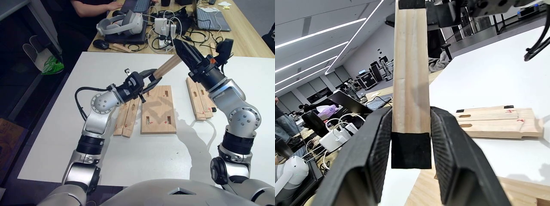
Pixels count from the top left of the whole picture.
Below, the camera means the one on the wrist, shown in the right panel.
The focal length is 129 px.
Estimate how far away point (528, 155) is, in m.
0.210
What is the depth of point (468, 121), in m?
0.320
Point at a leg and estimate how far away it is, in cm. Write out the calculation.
Pixel: (410, 64)
Opposite edges: (393, 84), (428, 84)
Span in pixels = 428 - 393 = 35 px
Real span ~ 2.7 cm
Distance = focal length * real span / span in pixels = 129 * 2.7 / 35 = 10.0 cm
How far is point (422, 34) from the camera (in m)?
0.109
